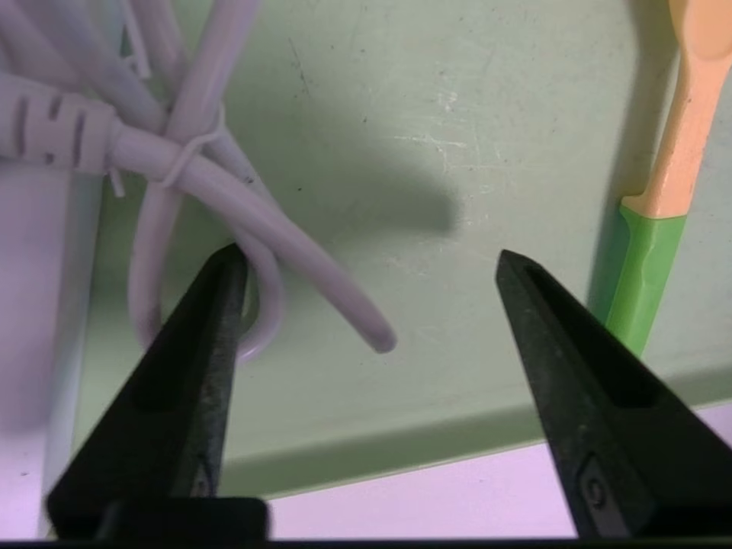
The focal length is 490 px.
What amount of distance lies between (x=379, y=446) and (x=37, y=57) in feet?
0.476

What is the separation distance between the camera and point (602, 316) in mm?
174

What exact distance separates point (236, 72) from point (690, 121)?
0.117 metres

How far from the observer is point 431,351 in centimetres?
16.1

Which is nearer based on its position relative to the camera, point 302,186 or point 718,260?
point 302,186

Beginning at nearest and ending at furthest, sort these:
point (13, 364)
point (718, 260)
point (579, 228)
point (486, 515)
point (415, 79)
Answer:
1. point (13, 364)
2. point (415, 79)
3. point (579, 228)
4. point (718, 260)
5. point (486, 515)

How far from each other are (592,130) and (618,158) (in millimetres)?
14

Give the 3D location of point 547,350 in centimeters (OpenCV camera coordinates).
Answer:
(3.6, 1.5, 10.2)

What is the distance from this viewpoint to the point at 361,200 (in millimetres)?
132

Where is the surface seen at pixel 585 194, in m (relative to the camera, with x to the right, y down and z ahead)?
(0.065, -0.024, 0.150)

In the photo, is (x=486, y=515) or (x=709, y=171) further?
(x=486, y=515)

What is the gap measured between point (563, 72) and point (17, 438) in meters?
0.162

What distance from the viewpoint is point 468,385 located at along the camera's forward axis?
0.172 metres

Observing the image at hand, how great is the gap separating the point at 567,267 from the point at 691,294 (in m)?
0.056

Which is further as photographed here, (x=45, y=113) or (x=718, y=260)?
(x=718, y=260)

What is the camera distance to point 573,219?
0.153 meters

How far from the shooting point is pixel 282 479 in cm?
16.0

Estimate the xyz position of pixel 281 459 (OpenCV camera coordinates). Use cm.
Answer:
(-2.8, 6.2, 16.2)

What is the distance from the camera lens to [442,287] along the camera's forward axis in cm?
15.1

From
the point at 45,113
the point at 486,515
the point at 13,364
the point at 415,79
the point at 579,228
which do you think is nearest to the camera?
the point at 45,113

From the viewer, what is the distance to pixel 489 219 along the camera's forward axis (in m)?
0.145

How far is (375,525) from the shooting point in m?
0.196

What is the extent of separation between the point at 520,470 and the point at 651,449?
14.1 centimetres
